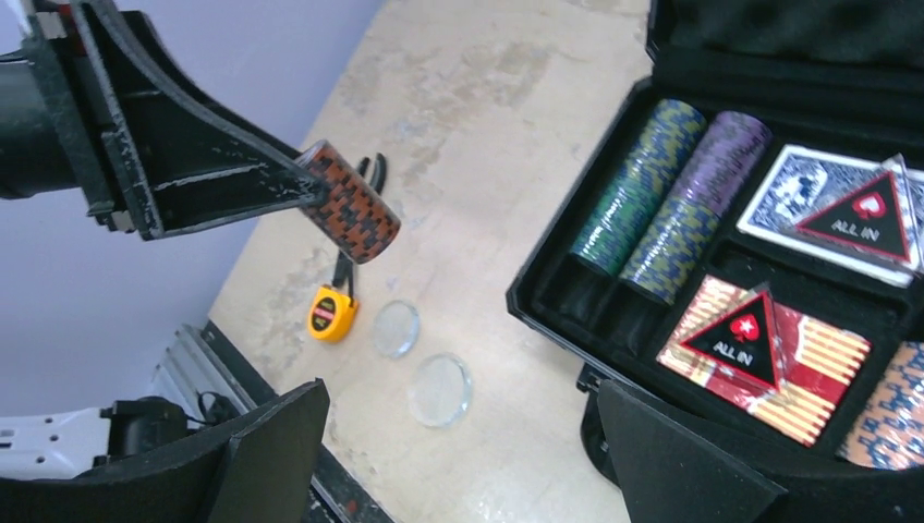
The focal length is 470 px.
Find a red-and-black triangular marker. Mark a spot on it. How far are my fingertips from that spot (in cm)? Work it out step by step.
Where the fingertips would meet: at (462, 384), depth ~ 14.6 cm
Red-and-black triangular marker: at (736, 340), depth ~ 27.8 cm
Ahead = object depth - fingertip depth = 27.8 - 14.6 = 13.2 cm
Right of the fingertips ~ 16.0 cm
Down from the fingertips ~ 0.7 cm
Distance = sqrt(ahead**2 + right**2 + down**2) = sqrt(13.2**2 + 16.0**2 + 0.7**2) = 20.8 cm
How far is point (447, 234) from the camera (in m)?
0.494
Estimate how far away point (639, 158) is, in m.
0.345
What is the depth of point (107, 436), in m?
0.424
